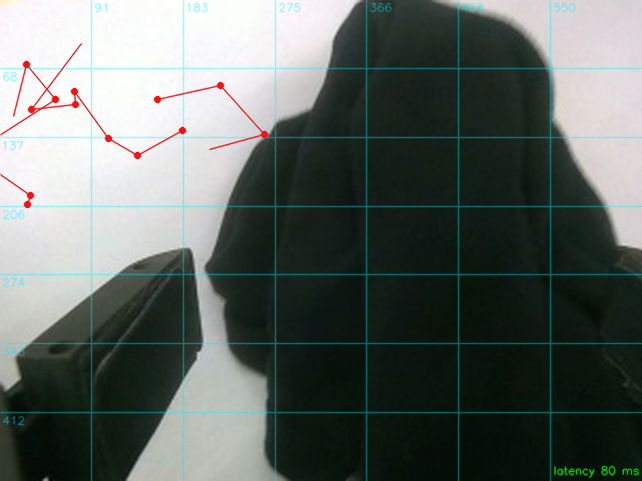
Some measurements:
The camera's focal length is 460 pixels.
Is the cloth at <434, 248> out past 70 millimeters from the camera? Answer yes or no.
Yes.
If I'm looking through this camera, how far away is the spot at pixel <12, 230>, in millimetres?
209
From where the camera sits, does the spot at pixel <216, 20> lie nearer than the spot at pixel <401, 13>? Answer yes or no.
No.
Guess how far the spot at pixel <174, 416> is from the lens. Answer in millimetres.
172
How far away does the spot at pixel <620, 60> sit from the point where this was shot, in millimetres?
281
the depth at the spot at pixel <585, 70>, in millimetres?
274
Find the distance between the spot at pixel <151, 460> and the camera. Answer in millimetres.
165
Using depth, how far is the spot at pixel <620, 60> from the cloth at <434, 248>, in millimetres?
251
